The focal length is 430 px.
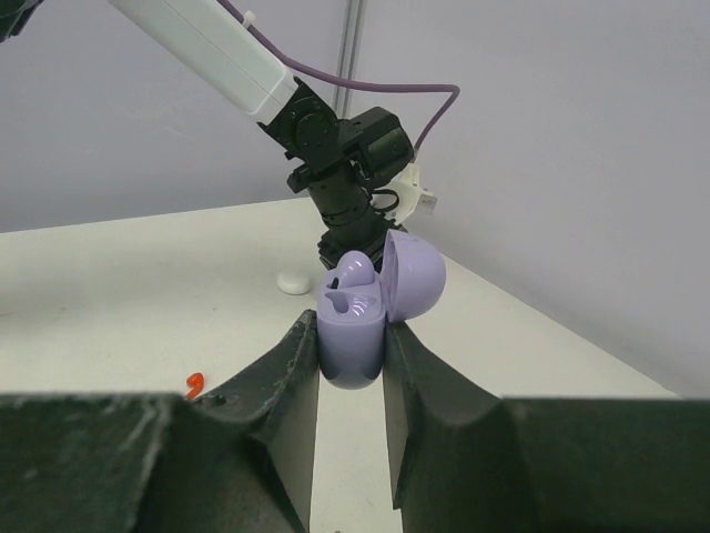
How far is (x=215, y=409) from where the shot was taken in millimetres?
69

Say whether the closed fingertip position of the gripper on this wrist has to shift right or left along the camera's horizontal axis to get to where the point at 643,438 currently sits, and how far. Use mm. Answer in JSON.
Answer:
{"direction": "right", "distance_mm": 23}

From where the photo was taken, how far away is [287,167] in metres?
0.95

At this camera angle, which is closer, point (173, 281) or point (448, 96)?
point (173, 281)

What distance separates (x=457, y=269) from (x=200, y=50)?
533 mm

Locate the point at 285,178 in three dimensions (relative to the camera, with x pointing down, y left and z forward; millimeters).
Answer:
(-203, 158, 959)

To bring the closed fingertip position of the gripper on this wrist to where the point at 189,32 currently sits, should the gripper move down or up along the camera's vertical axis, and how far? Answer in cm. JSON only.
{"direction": "up", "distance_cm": 20.2}

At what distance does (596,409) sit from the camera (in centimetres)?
3.4

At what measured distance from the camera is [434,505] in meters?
0.07

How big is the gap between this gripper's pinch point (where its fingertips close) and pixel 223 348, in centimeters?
36.1

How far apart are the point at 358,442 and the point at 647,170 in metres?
0.49

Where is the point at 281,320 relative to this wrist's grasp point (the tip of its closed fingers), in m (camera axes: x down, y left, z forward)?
(0.045, 0.092, 0.386)

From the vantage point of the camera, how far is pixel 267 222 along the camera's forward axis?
778 millimetres

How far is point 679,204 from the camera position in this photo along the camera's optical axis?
0.53 meters

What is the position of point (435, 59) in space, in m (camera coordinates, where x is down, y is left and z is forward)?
(-0.365, -0.137, 0.747)

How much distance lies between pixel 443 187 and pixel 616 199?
290 millimetres

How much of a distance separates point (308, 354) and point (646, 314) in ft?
2.02

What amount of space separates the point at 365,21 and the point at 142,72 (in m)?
0.43

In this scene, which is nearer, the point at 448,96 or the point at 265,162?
the point at 448,96

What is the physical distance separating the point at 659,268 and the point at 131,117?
81.8 centimetres

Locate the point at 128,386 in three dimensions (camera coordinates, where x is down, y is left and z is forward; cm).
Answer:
(11.1, 21.6, 40.5)

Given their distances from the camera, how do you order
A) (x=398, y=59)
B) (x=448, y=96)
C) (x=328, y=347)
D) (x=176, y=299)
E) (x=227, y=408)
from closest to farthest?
(x=227, y=408) → (x=328, y=347) → (x=176, y=299) → (x=448, y=96) → (x=398, y=59)

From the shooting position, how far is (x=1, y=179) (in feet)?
2.09

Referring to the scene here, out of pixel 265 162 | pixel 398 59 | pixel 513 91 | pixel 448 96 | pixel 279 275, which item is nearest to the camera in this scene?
pixel 279 275

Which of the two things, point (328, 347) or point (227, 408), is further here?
point (328, 347)

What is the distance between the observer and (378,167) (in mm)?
458

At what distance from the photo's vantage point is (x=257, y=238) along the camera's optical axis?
718 mm
